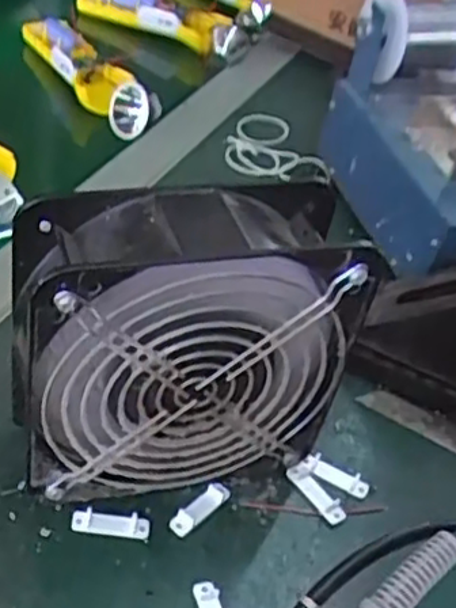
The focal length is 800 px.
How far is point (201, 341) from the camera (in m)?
0.346
